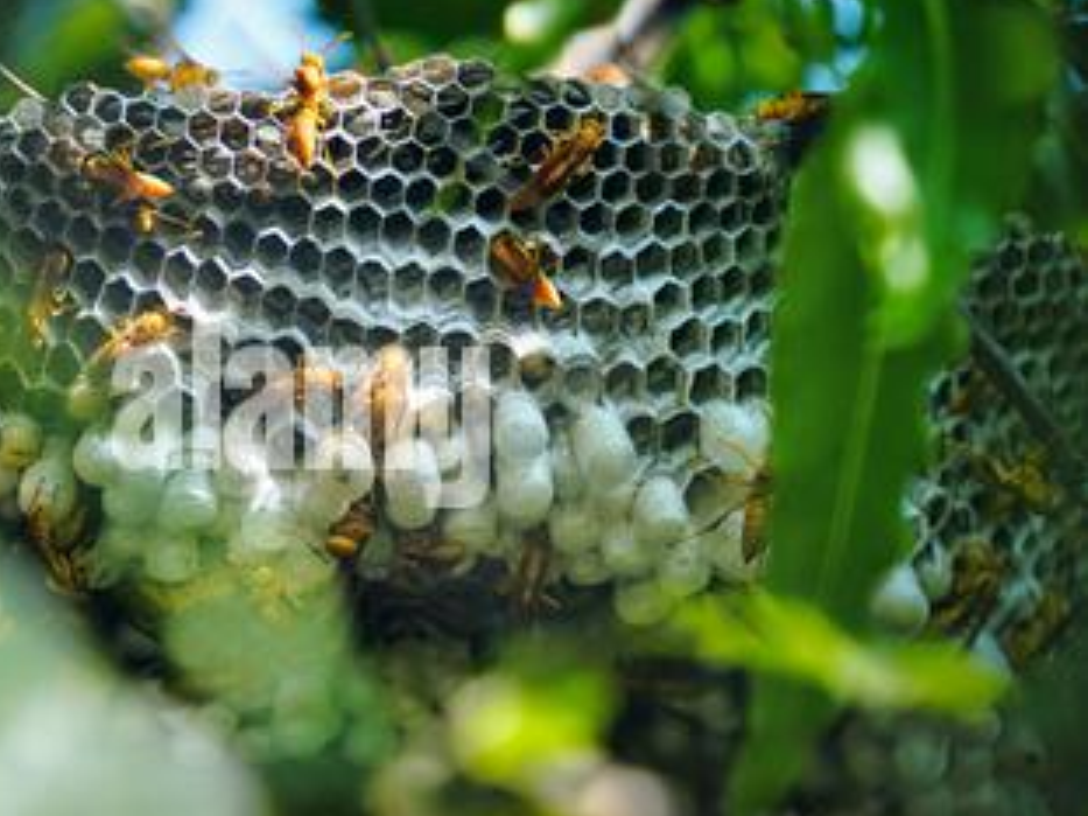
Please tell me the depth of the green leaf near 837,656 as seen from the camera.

Roughly 0.338 meters

